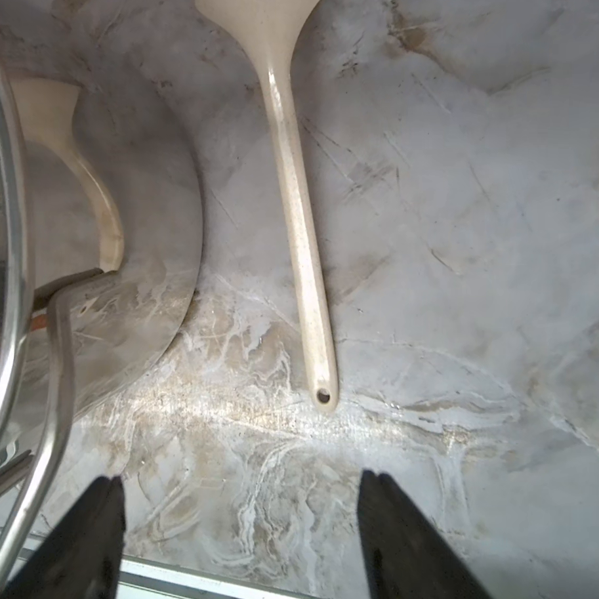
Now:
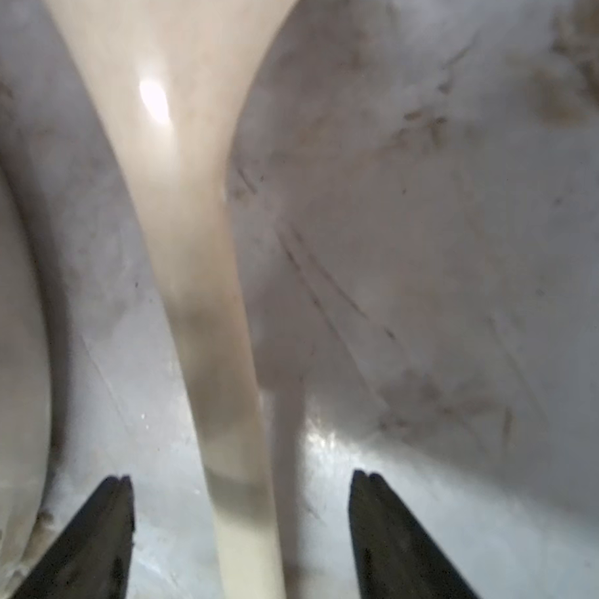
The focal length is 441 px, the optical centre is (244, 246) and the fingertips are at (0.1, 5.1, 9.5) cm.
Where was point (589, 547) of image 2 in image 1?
[434, 212]
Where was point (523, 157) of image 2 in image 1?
[385, 72]
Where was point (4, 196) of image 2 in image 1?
[173, 128]
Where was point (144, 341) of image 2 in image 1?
[243, 183]
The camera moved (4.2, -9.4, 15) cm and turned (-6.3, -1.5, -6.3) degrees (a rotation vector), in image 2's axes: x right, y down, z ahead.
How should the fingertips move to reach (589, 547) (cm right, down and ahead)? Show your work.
Match in image 1: (434, 212)
Lens distortion: small
With the camera's turn undone = (434, 212) rotated by (6.3, 1.5, 6.3) degrees = (456, 184)
Disparity in y = 184 - 547 = -363 px
Pixels from centre = 184 - 246 = -62 px
Depth = (focal length * move down - pixels from centre * move ahead) / disparity = (441 * (-9.4) - (-62) * 15) / (-363) = (-4145.4 - (-930)) / (-363) = -3215.4 / (-363) = 8.9 cm
Right of the camera ≈ 7.0 cm
Down from the camera ≈ 5.7 cm
From the fingertips = (right, down, depth) - fingertips = (7.0, 5.7, 8.9) - (0.1, 5.1, 9.5) = (6.9, 0.6, -0.6) cm
Between the fingers? no
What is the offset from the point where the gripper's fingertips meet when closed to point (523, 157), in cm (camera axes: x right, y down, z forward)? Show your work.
Match in image 1: (385, 72)
Lens distortion: small, but non-square pixels can throw off triangulation
Depth by eye ≈ 9.0 cm
Right of the camera = (x - centre x) * depth / focal length = (523 - 244) * 9.0 / 441 = 5.7 cm
Down from the camera = (y - centre y) * depth / focal length = (157 - 246) * 9.0 / 441 = -1.8 cm
From the fingertips = (right, down, depth) - fingertips = (5.7, -1.8, 9.0) - (0.1, 5.1, 9.5) = (5.6, -6.9, -0.5) cm
Between the fingers? no
